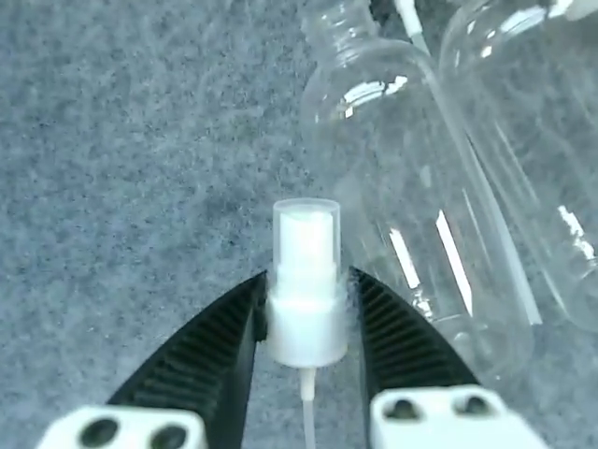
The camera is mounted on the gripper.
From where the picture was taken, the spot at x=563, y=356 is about 14.7 centimetres away.
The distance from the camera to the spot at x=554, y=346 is 14.6 centimetres.
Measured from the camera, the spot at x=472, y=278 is 14.5 centimetres away.
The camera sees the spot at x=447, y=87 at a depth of 13.3 centimetres.
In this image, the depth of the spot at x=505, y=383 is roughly 15.2 centimetres.
